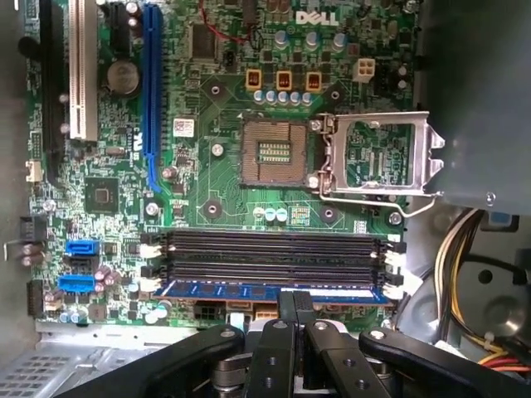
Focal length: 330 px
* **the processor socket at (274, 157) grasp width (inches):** 1.6
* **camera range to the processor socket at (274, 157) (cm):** 20.9
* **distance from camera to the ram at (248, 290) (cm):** 19.8
